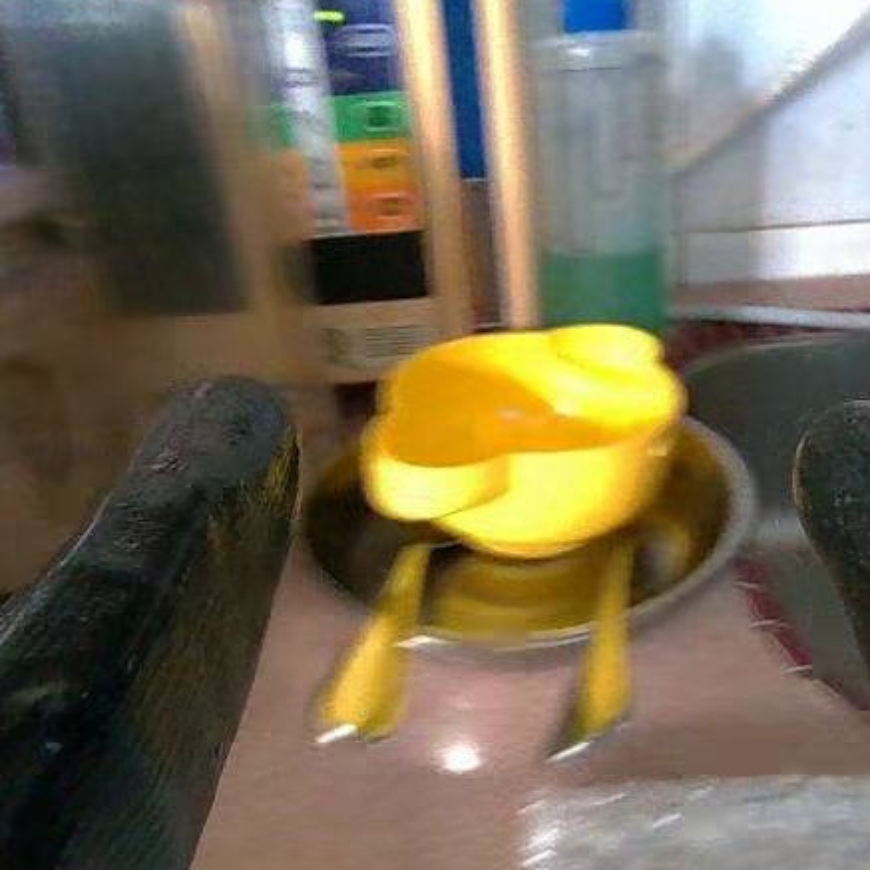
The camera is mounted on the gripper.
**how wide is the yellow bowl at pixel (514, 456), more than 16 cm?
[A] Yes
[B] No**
B

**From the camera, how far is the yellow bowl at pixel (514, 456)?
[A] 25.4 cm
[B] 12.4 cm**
A

